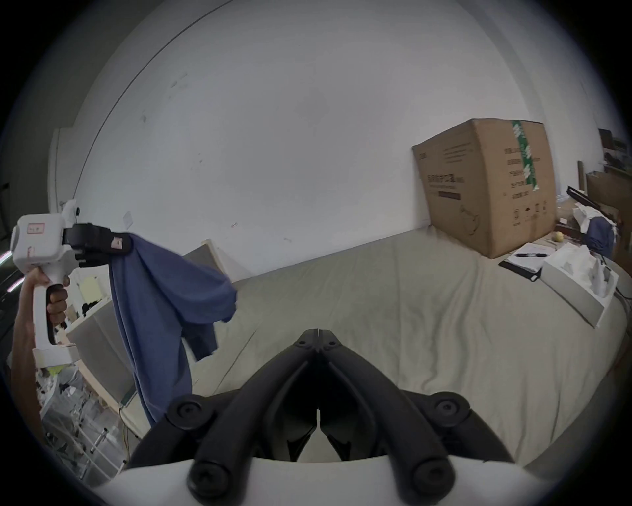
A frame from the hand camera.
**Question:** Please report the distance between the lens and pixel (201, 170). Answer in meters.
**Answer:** 1.117

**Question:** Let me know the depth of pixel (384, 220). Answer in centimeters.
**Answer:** 109.5

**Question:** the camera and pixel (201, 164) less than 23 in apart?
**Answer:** no

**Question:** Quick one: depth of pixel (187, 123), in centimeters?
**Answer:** 99.5

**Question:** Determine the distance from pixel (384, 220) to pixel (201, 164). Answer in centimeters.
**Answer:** 133.1

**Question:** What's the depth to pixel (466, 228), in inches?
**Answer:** 25.3

